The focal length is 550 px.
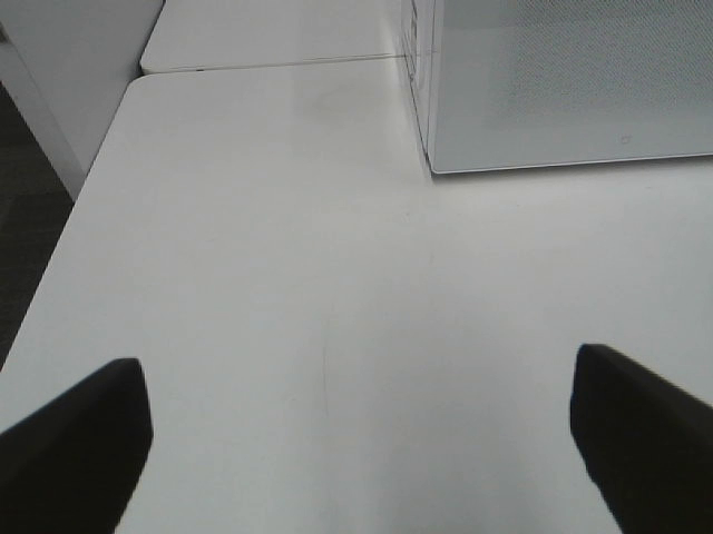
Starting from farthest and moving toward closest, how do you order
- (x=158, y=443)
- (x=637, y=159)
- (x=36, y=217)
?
1. (x=36, y=217)
2. (x=637, y=159)
3. (x=158, y=443)

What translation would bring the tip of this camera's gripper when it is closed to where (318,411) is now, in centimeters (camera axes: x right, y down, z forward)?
(-2.5, 8.5, 26.2)

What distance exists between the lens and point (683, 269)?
439 millimetres

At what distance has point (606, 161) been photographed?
1.680ft

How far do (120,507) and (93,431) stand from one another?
22mm

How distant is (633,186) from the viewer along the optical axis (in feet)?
1.655

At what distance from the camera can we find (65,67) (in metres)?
0.540

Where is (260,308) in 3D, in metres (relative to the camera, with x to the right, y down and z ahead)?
(-0.076, 0.053, 0.444)

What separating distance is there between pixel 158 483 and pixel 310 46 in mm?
547

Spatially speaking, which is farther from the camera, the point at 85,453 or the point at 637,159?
the point at 637,159

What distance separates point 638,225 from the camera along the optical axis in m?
0.473

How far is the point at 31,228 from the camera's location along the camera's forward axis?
154.3 centimetres

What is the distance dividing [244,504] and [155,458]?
0.231ft

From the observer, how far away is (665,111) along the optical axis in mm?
471

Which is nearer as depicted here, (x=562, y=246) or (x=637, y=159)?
(x=562, y=246)

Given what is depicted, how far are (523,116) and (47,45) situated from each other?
434mm

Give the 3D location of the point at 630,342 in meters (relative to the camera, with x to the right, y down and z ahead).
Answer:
(0.199, 0.072, 0.401)

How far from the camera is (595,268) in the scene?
44.6cm

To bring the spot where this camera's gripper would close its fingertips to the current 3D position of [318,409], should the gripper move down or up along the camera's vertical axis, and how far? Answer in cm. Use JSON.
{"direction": "down", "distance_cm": 8.5}

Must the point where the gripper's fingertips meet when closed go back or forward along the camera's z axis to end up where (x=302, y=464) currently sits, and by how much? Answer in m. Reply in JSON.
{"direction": "forward", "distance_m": 0.238}

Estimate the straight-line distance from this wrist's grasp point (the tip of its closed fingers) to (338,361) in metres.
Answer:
0.292

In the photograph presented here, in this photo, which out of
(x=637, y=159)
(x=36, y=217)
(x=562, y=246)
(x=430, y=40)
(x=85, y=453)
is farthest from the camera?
(x=36, y=217)

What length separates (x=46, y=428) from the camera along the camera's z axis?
88mm

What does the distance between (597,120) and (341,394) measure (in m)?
0.316

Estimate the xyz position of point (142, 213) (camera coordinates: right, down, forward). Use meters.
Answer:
(-0.203, -0.028, 0.529)

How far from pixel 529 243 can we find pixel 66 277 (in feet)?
1.310

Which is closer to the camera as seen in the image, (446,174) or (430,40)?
(430,40)
